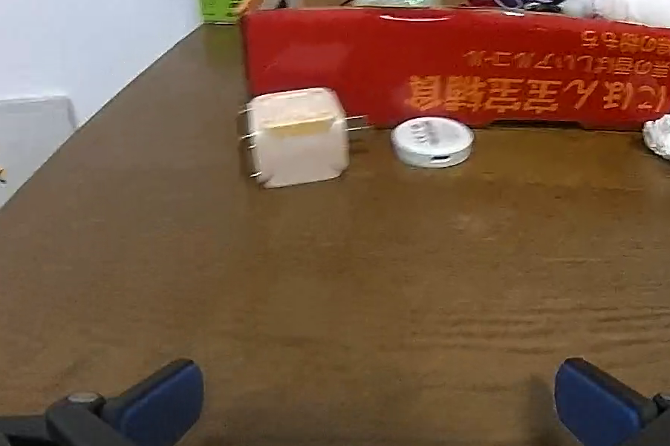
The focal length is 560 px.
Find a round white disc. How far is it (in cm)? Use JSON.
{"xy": [431, 141], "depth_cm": 27.2}
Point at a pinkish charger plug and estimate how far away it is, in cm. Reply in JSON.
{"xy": [298, 136], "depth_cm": 24.4}
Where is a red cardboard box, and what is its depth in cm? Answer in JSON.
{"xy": [505, 80], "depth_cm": 28.0}
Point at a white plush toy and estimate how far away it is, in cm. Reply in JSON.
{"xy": [616, 2], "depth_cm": 26.3}
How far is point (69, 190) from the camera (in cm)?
26.2
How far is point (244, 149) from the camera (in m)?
0.29
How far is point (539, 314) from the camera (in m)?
0.19
